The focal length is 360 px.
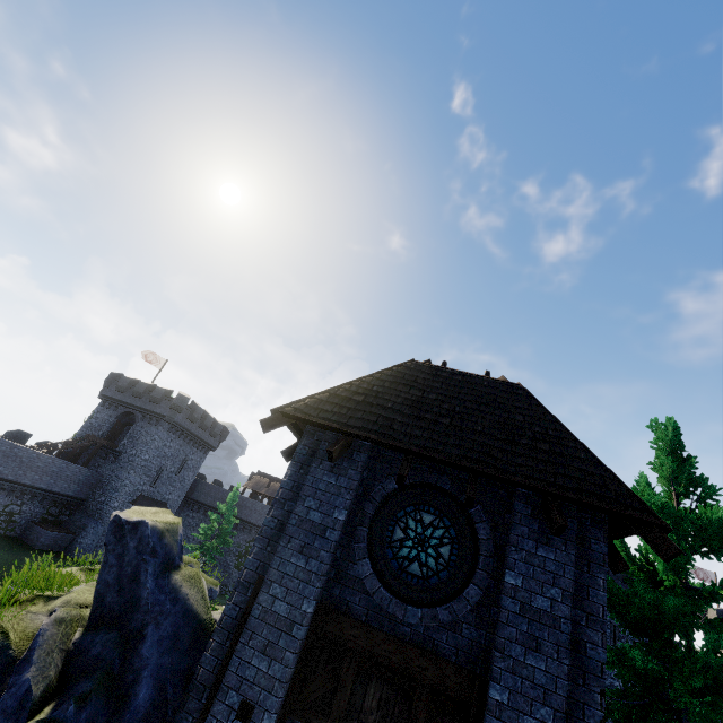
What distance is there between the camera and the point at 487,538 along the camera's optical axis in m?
6.43

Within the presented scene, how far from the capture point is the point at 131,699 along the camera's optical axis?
17.7 ft

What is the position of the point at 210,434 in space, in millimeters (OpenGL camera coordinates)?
(-19047, -9203, -45656)

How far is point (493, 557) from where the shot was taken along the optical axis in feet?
20.7

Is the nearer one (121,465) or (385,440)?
(385,440)

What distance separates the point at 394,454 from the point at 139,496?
40.5 metres

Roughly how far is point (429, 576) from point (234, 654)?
3455mm

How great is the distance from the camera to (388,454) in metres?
7.49

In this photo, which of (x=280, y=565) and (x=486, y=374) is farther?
(x=486, y=374)

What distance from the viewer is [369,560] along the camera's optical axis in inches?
263

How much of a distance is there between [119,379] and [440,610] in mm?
47924

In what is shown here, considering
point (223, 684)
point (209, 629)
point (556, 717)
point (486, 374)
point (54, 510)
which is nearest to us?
point (556, 717)

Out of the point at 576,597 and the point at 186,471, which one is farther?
the point at 186,471

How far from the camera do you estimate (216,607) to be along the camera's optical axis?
1673 centimetres

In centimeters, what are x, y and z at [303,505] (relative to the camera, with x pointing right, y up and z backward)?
(-111, -274, -688)

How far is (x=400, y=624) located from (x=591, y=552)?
134 inches

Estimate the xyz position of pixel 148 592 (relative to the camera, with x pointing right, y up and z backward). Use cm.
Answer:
(-379, -411, -643)

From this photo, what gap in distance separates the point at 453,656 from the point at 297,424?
195 inches

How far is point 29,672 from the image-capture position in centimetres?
533

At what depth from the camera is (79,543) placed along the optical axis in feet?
107

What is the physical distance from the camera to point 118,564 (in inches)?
270

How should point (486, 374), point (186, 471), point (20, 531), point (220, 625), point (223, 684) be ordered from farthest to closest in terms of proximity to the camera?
point (186, 471) → point (20, 531) → point (486, 374) → point (220, 625) → point (223, 684)

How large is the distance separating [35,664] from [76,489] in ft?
123
